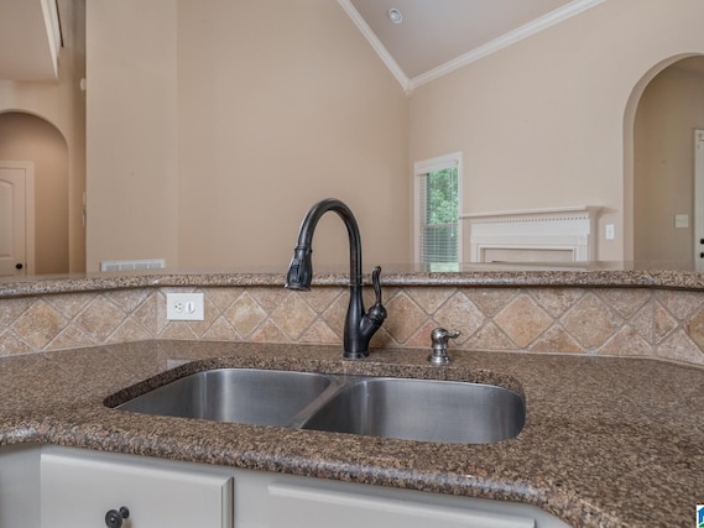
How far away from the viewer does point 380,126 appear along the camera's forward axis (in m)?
6.02

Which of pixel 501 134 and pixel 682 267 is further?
pixel 501 134

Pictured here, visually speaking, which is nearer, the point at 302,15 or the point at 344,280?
the point at 344,280

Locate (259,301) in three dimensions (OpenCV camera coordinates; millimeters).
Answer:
(-249, 100, 1360)

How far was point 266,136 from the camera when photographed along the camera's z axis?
521cm

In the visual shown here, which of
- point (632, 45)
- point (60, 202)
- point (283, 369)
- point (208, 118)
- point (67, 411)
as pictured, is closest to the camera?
point (67, 411)

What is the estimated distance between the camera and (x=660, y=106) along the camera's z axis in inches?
185

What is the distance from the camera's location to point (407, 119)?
20.5 feet

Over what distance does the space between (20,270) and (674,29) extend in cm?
662

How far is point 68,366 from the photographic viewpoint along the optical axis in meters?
1.13

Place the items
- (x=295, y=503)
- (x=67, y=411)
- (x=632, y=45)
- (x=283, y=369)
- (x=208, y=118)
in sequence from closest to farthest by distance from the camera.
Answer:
(x=295, y=503), (x=67, y=411), (x=283, y=369), (x=632, y=45), (x=208, y=118)

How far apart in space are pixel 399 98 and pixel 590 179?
9.37 ft

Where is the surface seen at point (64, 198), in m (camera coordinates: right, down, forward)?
(-3.32, -0.76, 5.90)

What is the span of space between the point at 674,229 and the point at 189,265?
4580mm

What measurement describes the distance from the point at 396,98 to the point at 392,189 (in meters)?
1.14

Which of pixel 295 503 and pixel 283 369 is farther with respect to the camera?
pixel 283 369

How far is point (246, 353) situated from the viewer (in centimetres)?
123

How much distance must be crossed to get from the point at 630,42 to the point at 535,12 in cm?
95

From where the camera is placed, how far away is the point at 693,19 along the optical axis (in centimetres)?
343

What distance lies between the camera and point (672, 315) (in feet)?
3.51

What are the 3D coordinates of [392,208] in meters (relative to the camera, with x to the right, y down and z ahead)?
(0.49, -0.67, 6.07)

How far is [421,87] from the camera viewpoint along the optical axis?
6.04 meters

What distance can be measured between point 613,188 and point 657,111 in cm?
142
